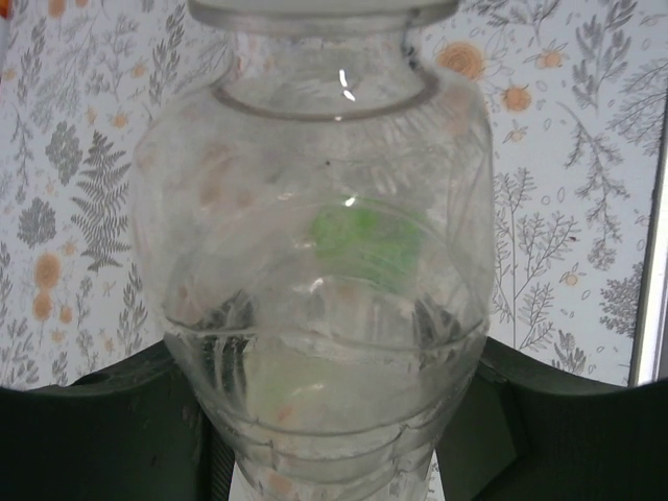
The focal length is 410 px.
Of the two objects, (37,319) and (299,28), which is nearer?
(299,28)

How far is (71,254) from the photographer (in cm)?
45.8

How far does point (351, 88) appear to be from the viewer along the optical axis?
1.202 feet

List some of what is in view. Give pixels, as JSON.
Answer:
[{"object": "clear bottle", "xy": [334, 210]}]

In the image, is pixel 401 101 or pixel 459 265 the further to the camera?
pixel 401 101

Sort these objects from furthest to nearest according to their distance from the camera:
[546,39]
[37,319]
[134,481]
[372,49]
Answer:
1. [37,319]
2. [372,49]
3. [546,39]
4. [134,481]

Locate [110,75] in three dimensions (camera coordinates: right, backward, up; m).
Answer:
(-0.248, -0.456, 0.198)

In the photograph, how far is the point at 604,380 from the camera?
29.3 centimetres

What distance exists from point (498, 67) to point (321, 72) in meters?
0.15

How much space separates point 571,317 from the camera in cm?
30.2

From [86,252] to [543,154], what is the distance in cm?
46.4

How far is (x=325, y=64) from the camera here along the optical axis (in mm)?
368

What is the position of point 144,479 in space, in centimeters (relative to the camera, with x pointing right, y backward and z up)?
(-3.1, -6.8, -3.8)

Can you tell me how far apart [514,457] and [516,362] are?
2.1 cm

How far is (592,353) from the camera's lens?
29.7cm

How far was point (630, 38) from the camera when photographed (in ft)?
0.99

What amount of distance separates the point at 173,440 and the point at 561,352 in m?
0.30

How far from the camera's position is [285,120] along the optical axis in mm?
357
